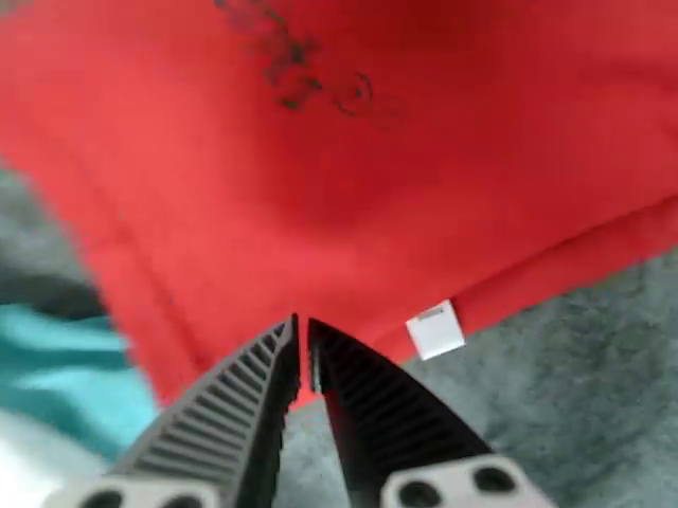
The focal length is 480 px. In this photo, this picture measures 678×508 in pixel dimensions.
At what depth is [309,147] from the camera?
15.0cm

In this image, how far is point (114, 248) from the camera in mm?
162

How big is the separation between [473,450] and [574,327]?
0.100m

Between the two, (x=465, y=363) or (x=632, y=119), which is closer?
(x=632, y=119)

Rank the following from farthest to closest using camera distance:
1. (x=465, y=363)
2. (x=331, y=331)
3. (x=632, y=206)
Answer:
(x=465, y=363), (x=632, y=206), (x=331, y=331)

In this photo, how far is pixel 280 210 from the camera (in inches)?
6.13

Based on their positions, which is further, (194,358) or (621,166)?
(194,358)

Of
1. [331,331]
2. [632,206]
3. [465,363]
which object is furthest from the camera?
[465,363]

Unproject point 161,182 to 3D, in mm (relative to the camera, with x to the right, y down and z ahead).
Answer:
(-57, -24, 155)

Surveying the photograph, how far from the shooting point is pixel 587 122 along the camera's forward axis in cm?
14.2

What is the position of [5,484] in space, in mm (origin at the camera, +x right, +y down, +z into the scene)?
(-101, 70, 145)

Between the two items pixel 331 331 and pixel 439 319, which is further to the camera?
pixel 439 319

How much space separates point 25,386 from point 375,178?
0.129 metres

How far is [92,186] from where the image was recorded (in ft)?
0.513

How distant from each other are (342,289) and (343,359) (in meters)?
0.048

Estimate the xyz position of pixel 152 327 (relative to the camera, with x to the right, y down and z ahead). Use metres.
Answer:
(-0.063, 0.025, 0.164)

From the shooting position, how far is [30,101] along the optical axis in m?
0.149

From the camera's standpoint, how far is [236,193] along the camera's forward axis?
0.155m

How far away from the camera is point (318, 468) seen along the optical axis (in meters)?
0.185

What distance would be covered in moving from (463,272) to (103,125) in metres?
0.124

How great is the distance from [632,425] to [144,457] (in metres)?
0.171

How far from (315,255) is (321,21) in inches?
2.79

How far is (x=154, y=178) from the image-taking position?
0.155 m
